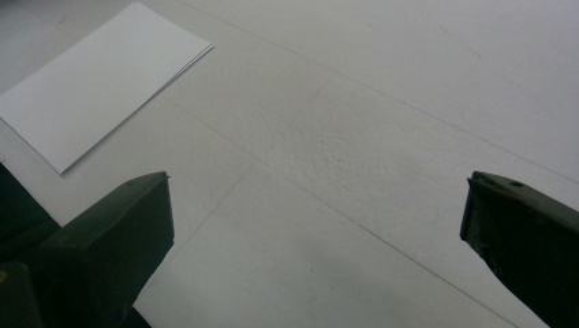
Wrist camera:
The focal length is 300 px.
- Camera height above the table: 17 cm
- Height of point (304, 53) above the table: 0 cm
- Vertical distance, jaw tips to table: 7 cm
